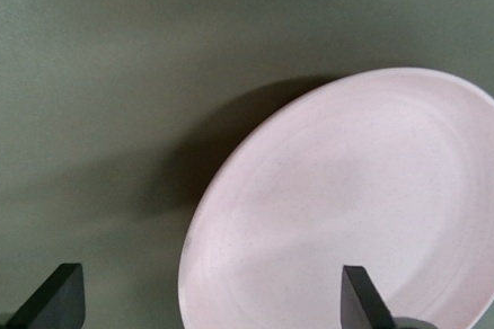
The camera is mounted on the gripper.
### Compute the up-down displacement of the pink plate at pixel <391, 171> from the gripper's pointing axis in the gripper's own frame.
Up by 30 millimetres.

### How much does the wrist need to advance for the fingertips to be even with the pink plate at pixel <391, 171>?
82 millimetres.

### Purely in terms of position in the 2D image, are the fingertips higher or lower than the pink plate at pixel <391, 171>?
Lower.

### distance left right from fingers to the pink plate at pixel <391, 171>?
Right by 95 millimetres.

